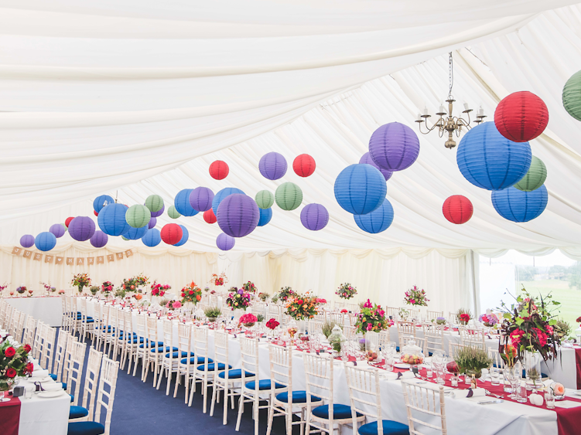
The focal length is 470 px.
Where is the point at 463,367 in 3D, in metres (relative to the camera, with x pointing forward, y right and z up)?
(4.46, 1.65, -1.43)

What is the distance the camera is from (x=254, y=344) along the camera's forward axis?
5586 mm

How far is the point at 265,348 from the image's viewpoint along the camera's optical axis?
20.0 ft

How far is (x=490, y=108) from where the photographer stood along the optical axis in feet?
21.4

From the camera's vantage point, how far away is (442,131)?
609cm

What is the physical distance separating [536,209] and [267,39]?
144 inches

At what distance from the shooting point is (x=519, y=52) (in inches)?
210

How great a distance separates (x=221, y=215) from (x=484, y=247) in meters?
6.98

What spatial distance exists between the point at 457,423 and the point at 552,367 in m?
3.37

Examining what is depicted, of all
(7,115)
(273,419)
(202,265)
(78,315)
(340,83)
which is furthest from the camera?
(202,265)

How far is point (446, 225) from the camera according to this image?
9.33 metres

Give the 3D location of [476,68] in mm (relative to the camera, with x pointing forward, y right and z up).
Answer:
(6132, 2434, 1950)

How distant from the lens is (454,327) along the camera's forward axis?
8.83 metres

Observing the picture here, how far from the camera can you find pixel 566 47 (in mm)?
5000

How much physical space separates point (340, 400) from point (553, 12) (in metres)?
4.57

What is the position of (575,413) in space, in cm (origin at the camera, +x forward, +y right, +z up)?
(357, 216, -149)

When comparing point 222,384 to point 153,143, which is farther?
point 222,384

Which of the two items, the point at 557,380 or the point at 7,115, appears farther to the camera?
the point at 557,380

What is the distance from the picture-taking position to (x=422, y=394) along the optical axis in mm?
3758

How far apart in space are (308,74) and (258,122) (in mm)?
1261

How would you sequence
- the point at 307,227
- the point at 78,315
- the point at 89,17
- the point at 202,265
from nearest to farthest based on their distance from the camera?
the point at 89,17
the point at 307,227
the point at 78,315
the point at 202,265

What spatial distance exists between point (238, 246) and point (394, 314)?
6.83 metres

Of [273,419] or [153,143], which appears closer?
[153,143]
